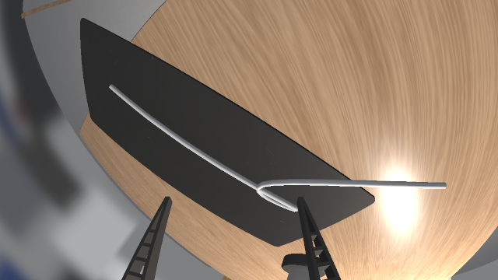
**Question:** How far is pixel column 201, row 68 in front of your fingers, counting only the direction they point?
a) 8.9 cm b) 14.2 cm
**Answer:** a)

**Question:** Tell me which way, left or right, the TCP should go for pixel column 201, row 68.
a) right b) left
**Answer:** b)

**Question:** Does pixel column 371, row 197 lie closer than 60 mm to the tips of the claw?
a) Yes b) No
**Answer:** b)

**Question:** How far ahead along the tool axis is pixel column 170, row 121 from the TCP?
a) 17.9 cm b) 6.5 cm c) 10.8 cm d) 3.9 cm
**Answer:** c)

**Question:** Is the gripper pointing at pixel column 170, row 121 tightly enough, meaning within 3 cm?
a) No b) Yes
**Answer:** a)

